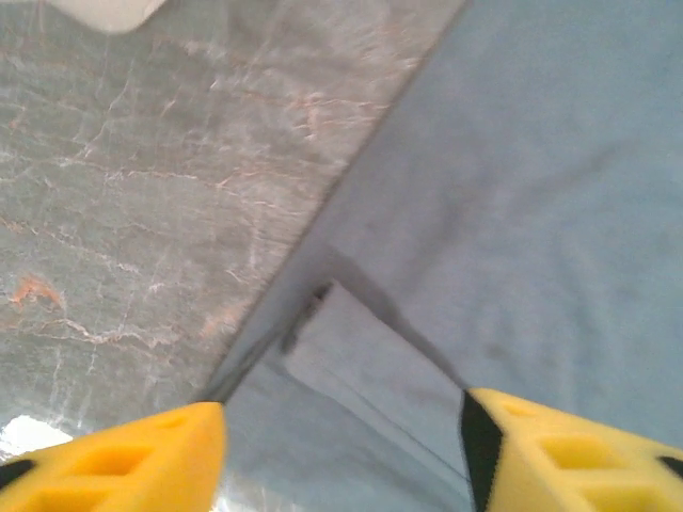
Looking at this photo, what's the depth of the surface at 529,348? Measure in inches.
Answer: 8.8
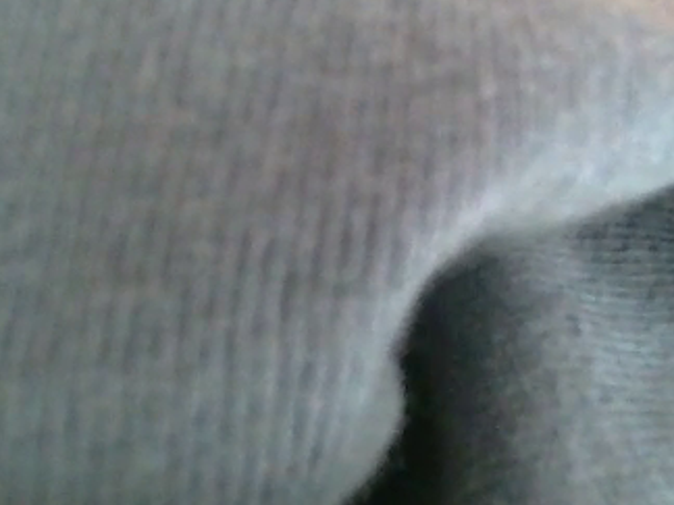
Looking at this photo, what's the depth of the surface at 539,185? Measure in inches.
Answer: 2.2
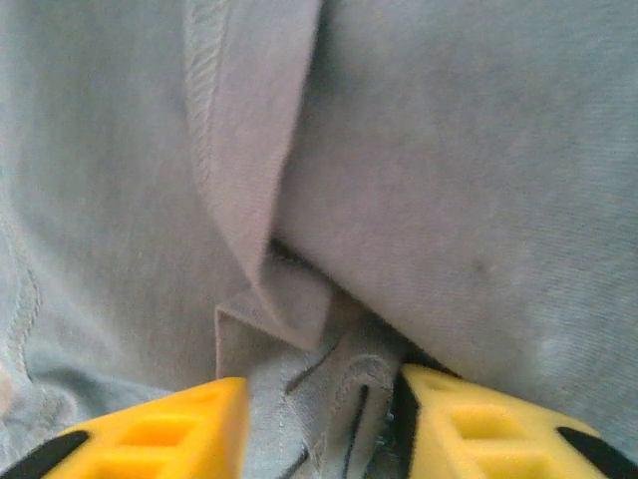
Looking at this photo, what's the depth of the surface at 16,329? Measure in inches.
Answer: 4.2
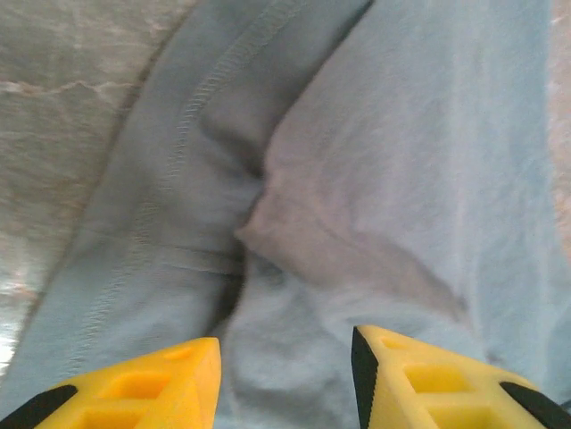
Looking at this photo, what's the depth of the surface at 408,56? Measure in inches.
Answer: 6.0
